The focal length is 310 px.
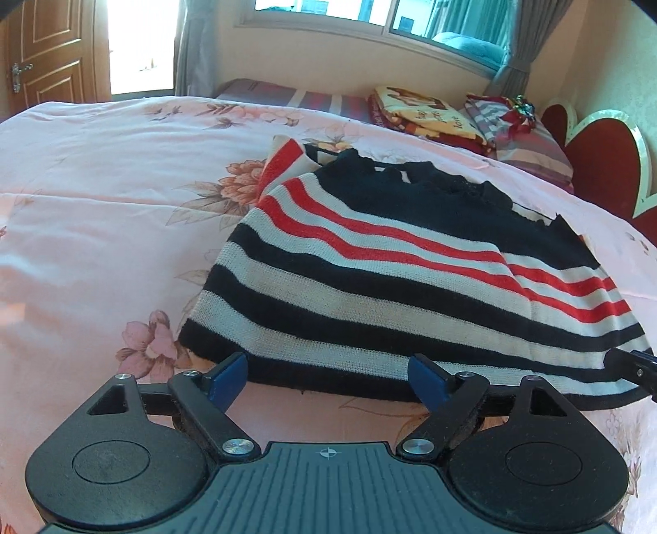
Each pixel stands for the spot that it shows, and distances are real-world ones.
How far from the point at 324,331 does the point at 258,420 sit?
6.2 centimetres

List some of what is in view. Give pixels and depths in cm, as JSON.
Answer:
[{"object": "pink floral bedsheet", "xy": [103, 185], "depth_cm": 25.0}]

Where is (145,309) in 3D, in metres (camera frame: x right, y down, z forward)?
(-0.124, 0.016, 0.179)

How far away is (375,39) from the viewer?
52.22 inches

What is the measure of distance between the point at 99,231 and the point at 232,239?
147 millimetres

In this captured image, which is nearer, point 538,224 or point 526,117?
point 538,224

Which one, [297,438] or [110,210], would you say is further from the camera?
[110,210]

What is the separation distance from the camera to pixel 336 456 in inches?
2.33

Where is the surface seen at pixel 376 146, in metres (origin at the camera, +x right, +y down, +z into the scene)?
(0.063, -0.189, 0.387)

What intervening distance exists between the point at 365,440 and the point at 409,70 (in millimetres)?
1910

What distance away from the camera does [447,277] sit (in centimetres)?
20.1

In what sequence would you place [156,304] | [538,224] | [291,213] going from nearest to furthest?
1. [156,304]
2. [291,213]
3. [538,224]

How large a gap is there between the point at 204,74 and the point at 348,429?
6.320ft

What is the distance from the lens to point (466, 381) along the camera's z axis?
9.6 cm

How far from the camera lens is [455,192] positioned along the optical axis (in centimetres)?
33.4

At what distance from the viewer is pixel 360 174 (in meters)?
0.30

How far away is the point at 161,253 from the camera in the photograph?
0.692 ft

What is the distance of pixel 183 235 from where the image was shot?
0.23 m
